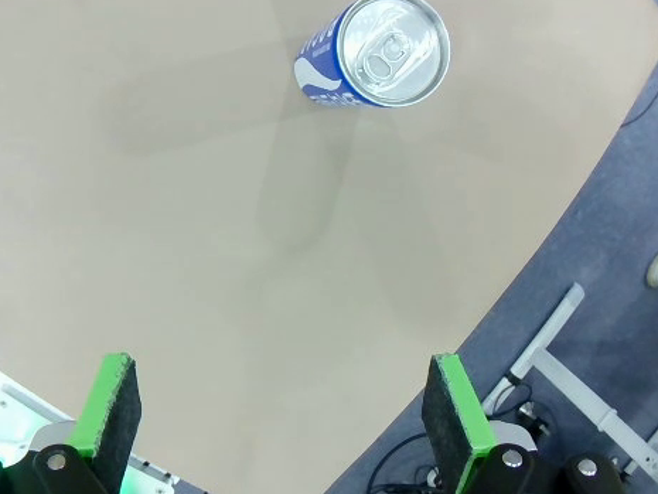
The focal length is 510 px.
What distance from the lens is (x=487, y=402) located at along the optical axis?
156.5cm

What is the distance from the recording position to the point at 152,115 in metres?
0.319

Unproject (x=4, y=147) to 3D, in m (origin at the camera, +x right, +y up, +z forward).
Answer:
(-0.225, 0.070, 0.301)

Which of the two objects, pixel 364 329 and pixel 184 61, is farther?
pixel 364 329

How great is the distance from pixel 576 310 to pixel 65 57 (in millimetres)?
1657

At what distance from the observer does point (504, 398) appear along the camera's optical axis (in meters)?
1.573

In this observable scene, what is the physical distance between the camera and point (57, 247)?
1.076ft

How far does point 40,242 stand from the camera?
325 mm

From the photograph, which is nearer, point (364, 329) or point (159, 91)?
point (159, 91)

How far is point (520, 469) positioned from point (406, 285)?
0.999 ft

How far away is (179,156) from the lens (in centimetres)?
33.1

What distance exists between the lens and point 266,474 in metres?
0.418

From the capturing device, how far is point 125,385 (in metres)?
0.117

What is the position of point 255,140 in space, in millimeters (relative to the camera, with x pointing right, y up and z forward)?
(-50, 72, 339)

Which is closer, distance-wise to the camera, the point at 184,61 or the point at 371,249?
the point at 184,61

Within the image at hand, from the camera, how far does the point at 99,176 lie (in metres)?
0.322

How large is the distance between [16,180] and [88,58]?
10.0cm

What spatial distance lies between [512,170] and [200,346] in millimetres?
279

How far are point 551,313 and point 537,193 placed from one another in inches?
50.90

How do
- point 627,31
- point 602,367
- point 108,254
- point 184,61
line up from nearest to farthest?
point 184,61, point 108,254, point 627,31, point 602,367

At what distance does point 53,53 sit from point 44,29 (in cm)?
1.9

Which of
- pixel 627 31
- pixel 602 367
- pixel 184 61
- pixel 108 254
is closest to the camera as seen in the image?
pixel 184 61

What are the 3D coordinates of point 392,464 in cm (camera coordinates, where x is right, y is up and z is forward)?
(22.2, -72.5, 159.3)
